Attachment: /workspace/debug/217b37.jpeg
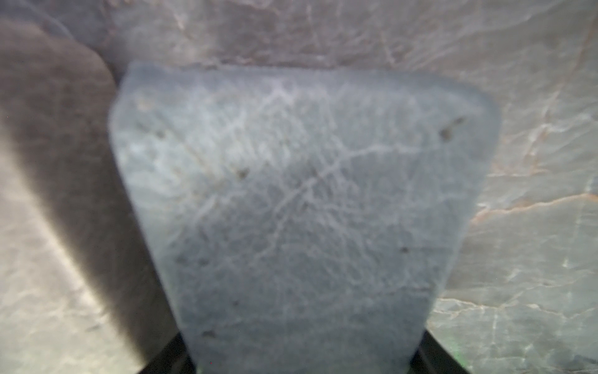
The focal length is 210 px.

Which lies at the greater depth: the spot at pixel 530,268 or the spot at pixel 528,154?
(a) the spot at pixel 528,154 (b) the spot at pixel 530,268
(b) the spot at pixel 530,268
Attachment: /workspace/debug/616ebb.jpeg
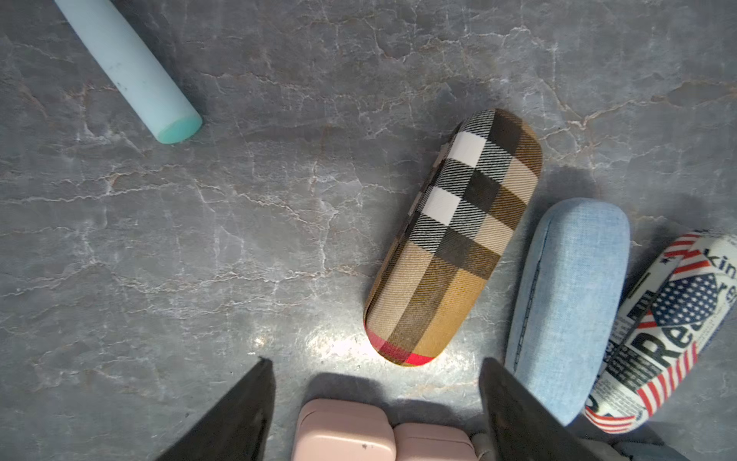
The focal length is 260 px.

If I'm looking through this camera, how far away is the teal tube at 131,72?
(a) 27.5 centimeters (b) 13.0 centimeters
(b) 13.0 centimeters
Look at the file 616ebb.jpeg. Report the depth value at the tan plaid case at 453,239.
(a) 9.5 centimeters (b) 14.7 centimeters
(b) 14.7 centimeters
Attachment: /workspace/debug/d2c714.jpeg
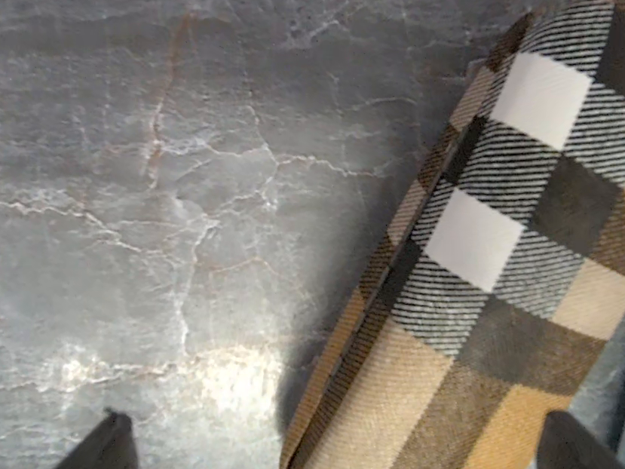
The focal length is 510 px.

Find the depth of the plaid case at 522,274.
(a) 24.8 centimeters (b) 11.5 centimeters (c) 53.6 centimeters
(b) 11.5 centimeters
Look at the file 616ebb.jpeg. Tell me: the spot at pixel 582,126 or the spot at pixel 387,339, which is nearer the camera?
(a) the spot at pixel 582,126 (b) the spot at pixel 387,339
(b) the spot at pixel 387,339
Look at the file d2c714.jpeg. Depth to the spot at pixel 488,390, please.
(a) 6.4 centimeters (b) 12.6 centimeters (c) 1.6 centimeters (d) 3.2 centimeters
(b) 12.6 centimeters
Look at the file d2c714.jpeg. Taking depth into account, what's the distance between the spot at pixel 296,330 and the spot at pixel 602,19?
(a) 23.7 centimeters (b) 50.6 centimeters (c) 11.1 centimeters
(c) 11.1 centimeters
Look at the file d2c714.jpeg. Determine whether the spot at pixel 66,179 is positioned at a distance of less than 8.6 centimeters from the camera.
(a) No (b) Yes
(a) No
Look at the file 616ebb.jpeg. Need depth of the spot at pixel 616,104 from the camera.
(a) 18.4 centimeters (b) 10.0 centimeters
(a) 18.4 centimeters
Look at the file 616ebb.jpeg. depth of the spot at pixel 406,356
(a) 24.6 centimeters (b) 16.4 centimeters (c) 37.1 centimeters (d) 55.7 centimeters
(b) 16.4 centimeters
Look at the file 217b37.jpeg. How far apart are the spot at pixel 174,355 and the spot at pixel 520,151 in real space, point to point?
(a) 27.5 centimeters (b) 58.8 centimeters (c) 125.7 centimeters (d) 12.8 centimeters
(d) 12.8 centimeters
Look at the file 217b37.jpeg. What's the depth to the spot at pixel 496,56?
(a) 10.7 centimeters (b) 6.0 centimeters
(b) 6.0 centimeters
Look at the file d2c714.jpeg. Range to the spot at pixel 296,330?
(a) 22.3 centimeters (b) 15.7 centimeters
(b) 15.7 centimeters
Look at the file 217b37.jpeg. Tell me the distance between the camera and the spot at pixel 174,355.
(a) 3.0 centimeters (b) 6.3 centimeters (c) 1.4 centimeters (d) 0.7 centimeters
(b) 6.3 centimeters
